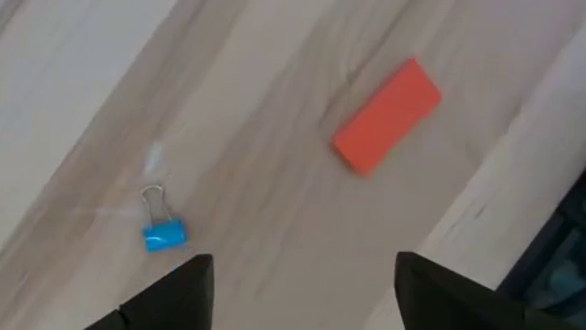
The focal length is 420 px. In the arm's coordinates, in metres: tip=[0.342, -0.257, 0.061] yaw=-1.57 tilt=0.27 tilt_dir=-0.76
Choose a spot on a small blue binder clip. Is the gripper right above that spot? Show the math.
Small blue binder clip: at (162, 231)
Going straight down, the gripper lands at: (259, 218)
Gap right in the image: about -0.038 m
Gap up in the image: about -0.003 m
Image right, in the arm's axes = (cos(yaw), sin(yaw)) = (cos(-1.57), sin(-1.57)) = (0.001, -1.000)
Image up, in the arm's axes = (-sin(yaw), cos(yaw)) = (1.000, 0.001)
Move = gap right * image right + gap up * image up = -0.038 * (0.001, -1.000) + (-0.003) * (1.000, 0.001) = (-0.003, 0.038) m
Goal = tip + move = (0.342, -0.257) + (-0.003, 0.038) = (0.339, -0.219) m
Length of the move = sqrt((-0.003)^2 + 0.038^2) = 0.038 m
Lined up (within 0.02 m)? 0.038 >= 0.02, so no
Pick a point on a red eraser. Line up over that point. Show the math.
Red eraser: at (387, 114)
Going straight down, the gripper lands at: (259, 218)
Gap right in the image: about 0.050 m
Gap up in the image: about 0.041 m
Image right, in the arm's axes = (cos(yaw), sin(yaw)) = (cos(-1.57), sin(-1.57)) = (0.001, -1.000)
Image up, in the arm's axes = (-sin(yaw), cos(yaw)) = (1.000, 0.001)
Move = gap right * image right + gap up * image up = 0.050 * (0.001, -1.000) + 0.041 * (1.000, 0.001) = (0.041, -0.050) m
Goal = tip + move = (0.342, -0.257) + (0.041, -0.050) = (0.383, -0.307) m
Length of the move = sqrt(0.041^2 + (-0.050)^2) = 0.065 m
Lined up already (within 0.02 m)? 0.065 >= 0.02, so no
